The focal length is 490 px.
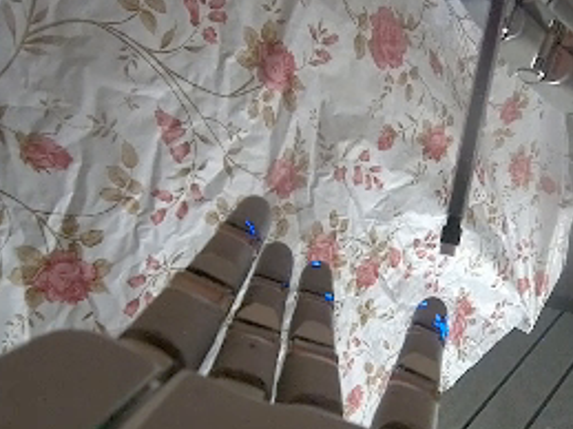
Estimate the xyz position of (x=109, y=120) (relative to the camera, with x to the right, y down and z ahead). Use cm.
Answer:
(-17.5, -8.3, 56.1)

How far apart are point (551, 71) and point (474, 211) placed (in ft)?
2.482

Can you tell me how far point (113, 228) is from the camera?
1.872 feet

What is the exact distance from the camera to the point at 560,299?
2248 millimetres

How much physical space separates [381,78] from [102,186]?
1.336 ft

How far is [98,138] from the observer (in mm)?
558

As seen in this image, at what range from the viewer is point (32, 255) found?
0.543 m

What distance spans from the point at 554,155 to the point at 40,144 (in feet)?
3.242

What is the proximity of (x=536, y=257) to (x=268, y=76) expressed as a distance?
0.797 metres

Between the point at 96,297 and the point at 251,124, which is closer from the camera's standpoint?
the point at 96,297

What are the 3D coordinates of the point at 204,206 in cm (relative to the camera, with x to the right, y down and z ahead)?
(-9.3, -0.4, 62.4)

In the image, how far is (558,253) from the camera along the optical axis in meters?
1.150

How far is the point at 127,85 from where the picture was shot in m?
0.568

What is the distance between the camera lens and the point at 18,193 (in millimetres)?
532

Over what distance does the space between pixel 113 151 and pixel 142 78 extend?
0.077 m

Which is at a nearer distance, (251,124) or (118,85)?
(118,85)

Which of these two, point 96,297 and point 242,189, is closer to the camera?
point 96,297

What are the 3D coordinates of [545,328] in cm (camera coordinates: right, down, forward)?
(120.8, 48.8, 211.2)

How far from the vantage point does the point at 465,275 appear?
0.924m

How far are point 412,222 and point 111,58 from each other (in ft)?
1.573

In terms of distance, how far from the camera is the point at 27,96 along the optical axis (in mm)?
529
